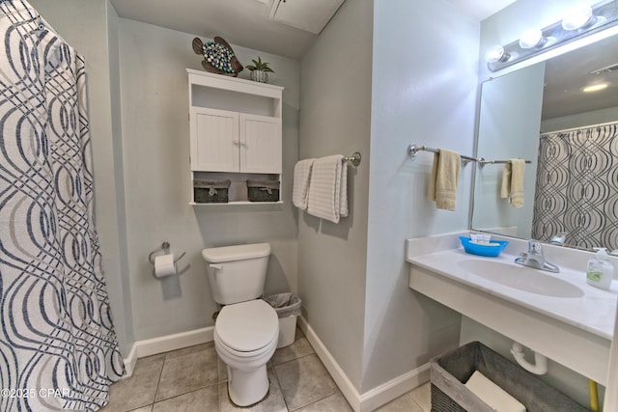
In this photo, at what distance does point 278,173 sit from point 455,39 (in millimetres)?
1379

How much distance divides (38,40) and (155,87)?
1.91ft

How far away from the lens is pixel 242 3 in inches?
51.1

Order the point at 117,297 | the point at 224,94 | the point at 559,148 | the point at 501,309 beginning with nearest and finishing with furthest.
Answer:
the point at 501,309
the point at 559,148
the point at 117,297
the point at 224,94

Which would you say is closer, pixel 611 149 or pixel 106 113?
pixel 611 149

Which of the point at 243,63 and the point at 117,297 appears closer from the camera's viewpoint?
the point at 117,297

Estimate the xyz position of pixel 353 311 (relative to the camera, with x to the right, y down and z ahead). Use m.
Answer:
(0.25, 0.59, 1.25)

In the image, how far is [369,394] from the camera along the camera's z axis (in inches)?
48.1

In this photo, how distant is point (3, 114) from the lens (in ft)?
2.71

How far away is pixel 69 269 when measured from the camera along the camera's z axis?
3.68ft

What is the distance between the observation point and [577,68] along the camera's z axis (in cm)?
111

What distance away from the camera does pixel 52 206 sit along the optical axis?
0.97m

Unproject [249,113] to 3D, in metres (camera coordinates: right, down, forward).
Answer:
(-0.47, -0.73, 1.75)

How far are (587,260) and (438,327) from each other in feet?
2.62

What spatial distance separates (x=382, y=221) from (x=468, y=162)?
32.6 inches

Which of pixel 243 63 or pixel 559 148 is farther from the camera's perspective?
pixel 243 63

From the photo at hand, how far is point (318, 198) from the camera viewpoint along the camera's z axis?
4.62 ft

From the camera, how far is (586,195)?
3.57ft

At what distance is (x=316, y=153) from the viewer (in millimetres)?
1616

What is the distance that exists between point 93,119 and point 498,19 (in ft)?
8.11

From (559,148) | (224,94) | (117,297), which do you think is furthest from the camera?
(224,94)

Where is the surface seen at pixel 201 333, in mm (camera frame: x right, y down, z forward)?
(-839, 994, 1738)

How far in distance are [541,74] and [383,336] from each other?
1679 mm
